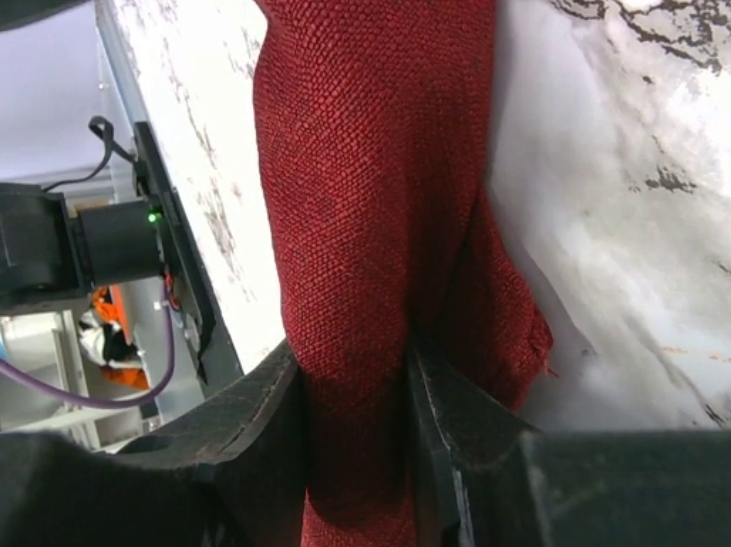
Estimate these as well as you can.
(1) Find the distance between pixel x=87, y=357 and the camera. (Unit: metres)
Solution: 1.795 m
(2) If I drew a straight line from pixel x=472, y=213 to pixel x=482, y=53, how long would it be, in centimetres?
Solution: 3.3 cm
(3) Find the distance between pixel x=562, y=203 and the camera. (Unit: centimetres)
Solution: 10.5 cm
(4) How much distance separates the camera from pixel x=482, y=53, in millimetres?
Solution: 104 mm
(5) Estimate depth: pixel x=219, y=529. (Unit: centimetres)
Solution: 6.1 cm
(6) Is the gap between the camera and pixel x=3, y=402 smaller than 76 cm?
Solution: No
